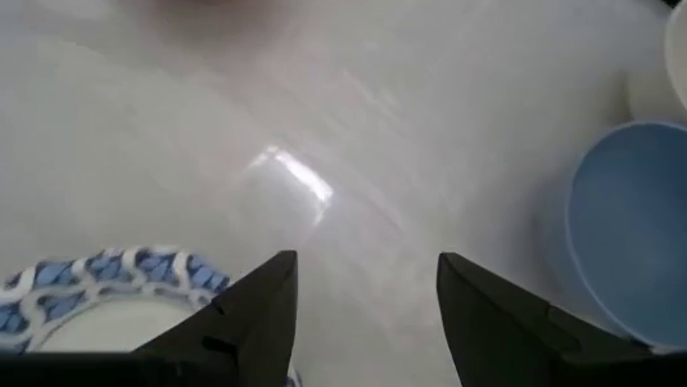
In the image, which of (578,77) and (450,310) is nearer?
(450,310)

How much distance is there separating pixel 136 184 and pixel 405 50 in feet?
0.85

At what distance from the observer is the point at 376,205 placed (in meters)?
0.34

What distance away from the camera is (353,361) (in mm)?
304

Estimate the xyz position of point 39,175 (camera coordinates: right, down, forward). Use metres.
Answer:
(-0.235, -0.014, 0.305)

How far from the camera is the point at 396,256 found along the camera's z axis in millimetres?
331

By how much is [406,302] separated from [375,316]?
27mm

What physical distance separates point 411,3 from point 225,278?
310mm

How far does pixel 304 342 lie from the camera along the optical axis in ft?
0.99

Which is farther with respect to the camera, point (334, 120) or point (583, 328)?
point (334, 120)

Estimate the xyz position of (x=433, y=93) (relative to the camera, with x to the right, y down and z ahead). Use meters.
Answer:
(0.080, -0.090, 0.374)

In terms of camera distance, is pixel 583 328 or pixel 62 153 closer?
pixel 583 328

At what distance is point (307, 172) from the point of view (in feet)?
1.11

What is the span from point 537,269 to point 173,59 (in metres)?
0.35

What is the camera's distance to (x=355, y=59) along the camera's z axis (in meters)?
0.37

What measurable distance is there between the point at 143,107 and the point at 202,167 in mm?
73

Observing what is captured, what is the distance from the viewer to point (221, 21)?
1.202 feet

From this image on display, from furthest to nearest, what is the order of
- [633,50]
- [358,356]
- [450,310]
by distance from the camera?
[633,50]
[358,356]
[450,310]

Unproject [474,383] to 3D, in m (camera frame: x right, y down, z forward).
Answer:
(0.026, 0.038, 0.083)

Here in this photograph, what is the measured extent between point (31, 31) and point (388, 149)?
0.32 m

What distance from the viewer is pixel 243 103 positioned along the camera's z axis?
1.143 feet

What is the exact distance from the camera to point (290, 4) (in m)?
0.38

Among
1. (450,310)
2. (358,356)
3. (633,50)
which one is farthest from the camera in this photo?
(633,50)
